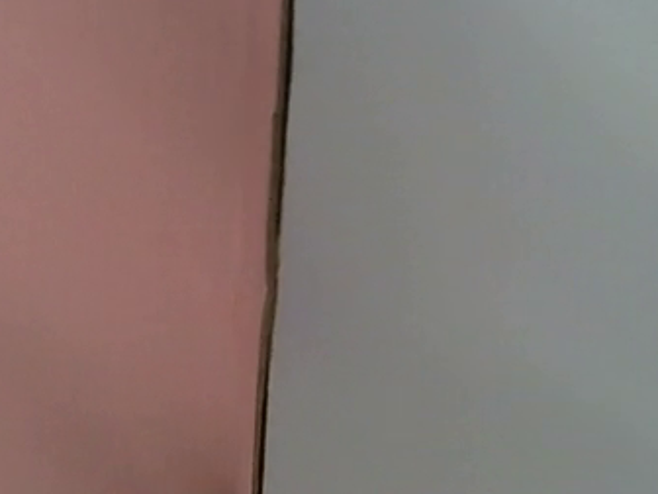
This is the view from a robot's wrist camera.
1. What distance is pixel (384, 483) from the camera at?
The depth is 20.8 centimetres.
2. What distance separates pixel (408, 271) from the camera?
Approximately 22.5 centimetres.
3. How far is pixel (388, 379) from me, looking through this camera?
I'd estimate 21.6 centimetres.
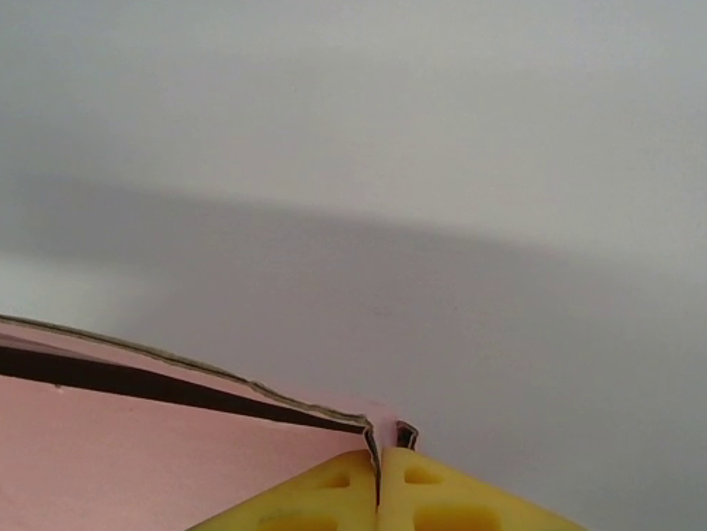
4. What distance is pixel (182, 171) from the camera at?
The depth is 27.6 centimetres.
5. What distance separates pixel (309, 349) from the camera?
Approximately 22.8 centimetres.
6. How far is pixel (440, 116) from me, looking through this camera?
I'd estimate 27.0 centimetres.
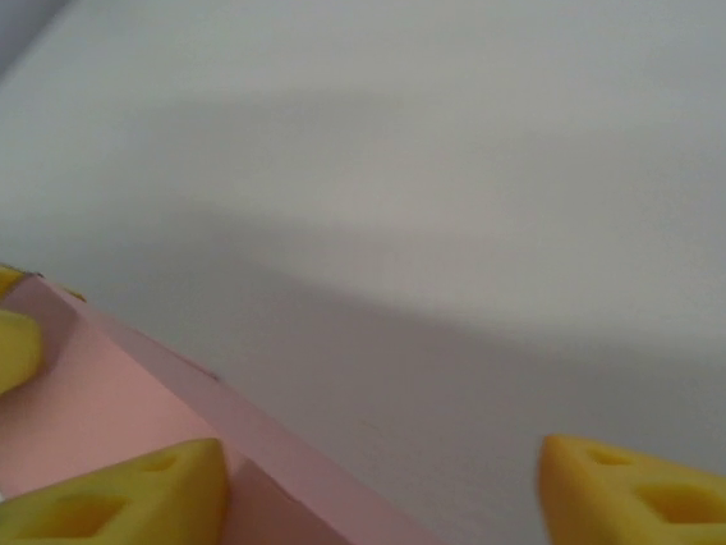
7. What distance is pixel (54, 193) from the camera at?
The depth is 38.7 centimetres.
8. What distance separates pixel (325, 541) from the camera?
Approximately 8.4 centimetres.
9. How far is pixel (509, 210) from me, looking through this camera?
I'd estimate 22.4 centimetres.
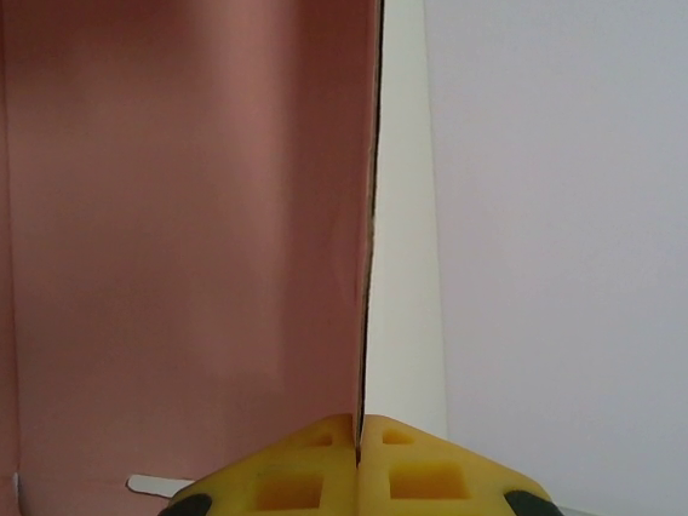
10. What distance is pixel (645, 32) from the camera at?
The depth is 37.8 centimetres.
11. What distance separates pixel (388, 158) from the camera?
Approximately 38.5 centimetres.
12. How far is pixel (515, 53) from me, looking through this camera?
I'd estimate 42.8 centimetres.
